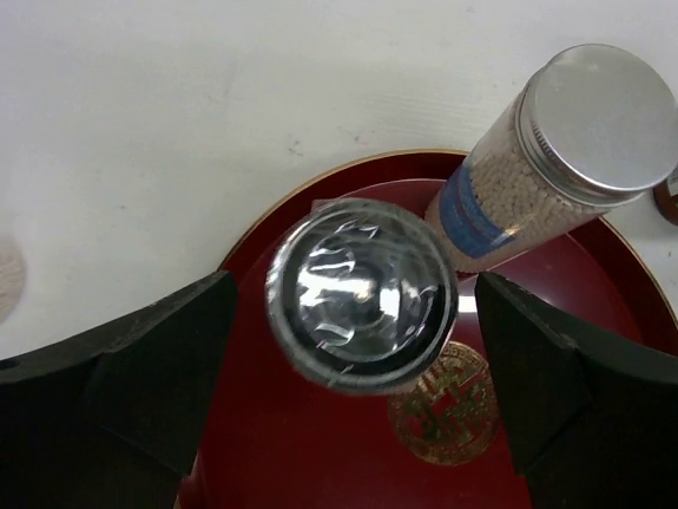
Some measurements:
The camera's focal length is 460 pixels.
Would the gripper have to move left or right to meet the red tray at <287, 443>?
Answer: Hmm, left.
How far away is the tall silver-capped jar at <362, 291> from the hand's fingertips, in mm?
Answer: 4 millimetres from the fingertips.
